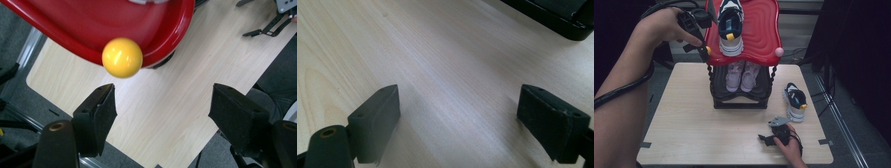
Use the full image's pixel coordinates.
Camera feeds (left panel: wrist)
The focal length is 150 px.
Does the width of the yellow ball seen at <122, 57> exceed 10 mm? yes
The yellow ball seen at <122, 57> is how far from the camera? about 107 mm
